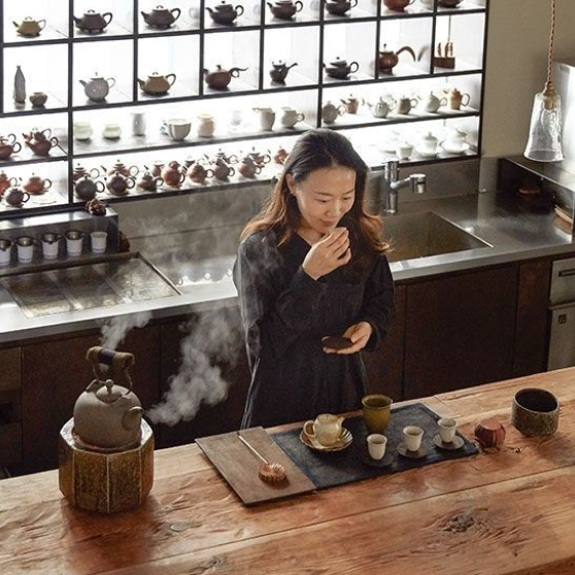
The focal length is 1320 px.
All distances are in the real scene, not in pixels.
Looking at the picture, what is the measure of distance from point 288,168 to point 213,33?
1600mm

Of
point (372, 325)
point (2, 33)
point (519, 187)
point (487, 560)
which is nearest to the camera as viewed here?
point (487, 560)

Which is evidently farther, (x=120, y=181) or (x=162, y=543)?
(x=120, y=181)

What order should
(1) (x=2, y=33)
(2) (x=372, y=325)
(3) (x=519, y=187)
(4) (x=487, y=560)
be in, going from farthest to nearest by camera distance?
(3) (x=519, y=187), (1) (x=2, y=33), (2) (x=372, y=325), (4) (x=487, y=560)

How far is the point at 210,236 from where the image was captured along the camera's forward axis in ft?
18.6

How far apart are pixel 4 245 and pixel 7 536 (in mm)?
2060

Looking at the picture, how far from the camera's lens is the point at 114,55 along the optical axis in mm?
5434

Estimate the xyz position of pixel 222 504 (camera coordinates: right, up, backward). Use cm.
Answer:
(-17, -56, -342)

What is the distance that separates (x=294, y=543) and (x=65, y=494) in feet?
2.00

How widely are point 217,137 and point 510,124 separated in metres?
1.51

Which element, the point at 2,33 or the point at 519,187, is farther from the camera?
the point at 519,187

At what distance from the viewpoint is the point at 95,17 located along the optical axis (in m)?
5.14

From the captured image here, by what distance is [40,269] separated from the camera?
5147 millimetres

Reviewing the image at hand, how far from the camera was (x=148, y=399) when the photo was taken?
4.93 metres

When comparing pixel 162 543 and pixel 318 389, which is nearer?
pixel 162 543

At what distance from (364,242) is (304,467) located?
0.85m

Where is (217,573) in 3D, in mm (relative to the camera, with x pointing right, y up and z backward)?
(-164, -674, -3104)

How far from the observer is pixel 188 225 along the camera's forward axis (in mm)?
5621

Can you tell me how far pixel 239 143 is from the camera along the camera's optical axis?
5.84 meters

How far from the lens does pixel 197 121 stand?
18.3 feet

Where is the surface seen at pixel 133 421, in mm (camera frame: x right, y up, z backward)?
(-385, -336, -3290)

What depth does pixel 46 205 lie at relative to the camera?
209 inches

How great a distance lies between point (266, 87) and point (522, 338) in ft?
5.06
